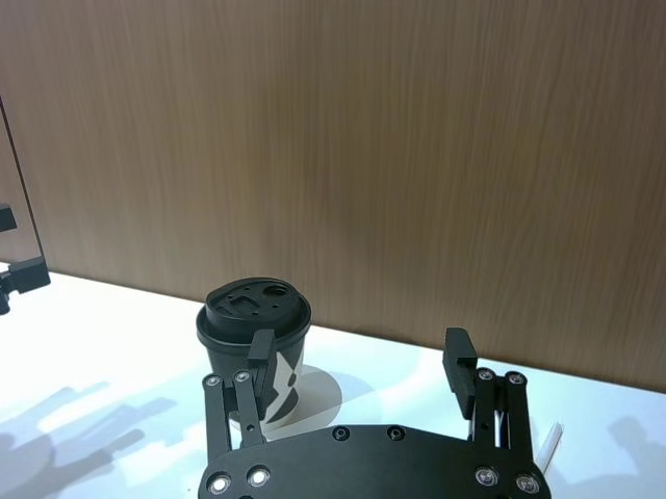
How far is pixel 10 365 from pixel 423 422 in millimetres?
408

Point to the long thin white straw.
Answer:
[551, 442]

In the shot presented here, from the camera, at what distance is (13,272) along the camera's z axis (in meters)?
0.24

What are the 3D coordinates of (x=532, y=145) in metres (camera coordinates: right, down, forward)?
(0.165, -0.088, 0.340)

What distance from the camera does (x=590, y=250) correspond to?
355 millimetres

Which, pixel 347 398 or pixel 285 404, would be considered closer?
pixel 285 404

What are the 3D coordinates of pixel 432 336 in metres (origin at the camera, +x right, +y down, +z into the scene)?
(0.105, 0.093, 0.440)

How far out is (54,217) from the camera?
0.57m

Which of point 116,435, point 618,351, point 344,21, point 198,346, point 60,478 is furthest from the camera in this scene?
point 198,346

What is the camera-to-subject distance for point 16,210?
58.9 cm

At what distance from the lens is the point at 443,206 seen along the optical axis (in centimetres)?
38.4

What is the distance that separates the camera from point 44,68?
479 mm

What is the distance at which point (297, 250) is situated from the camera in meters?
0.46

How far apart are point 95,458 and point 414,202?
1.119ft

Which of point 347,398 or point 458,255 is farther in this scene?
point 458,255

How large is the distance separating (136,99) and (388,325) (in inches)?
14.86

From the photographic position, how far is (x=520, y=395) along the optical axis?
14.2cm

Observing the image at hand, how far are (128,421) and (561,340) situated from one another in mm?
402
